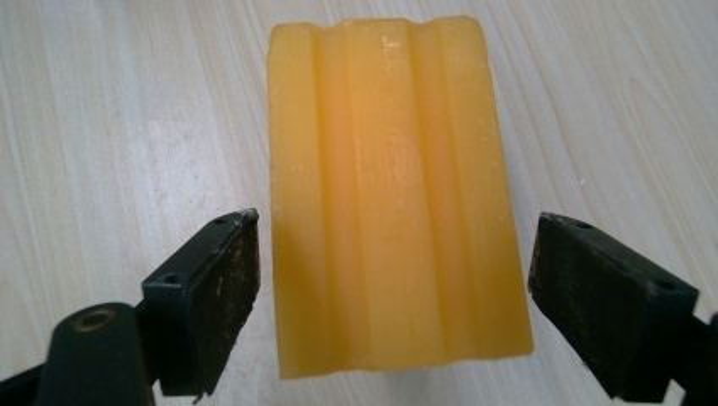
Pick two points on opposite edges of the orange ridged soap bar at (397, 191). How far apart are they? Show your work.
Real span ≈ 6.9 cm
Edge pixels: (271, 202), (507, 182)
Apparent span = sqrt((507 - 271)^2 + (202 - 182)^2) = 237 px
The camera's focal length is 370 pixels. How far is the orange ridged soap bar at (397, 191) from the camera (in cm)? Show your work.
Distance from the camera = focal length * real span / apparent span = 370 * 6.9 / 237 = 10.8 cm
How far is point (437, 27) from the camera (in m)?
0.11
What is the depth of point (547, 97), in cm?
20.4
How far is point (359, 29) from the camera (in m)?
0.12
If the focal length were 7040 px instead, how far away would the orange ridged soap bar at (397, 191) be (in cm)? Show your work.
Distance from the camera = focal length * real span / apparent span = 7040 * 6.9 / 237 = 205.0 cm
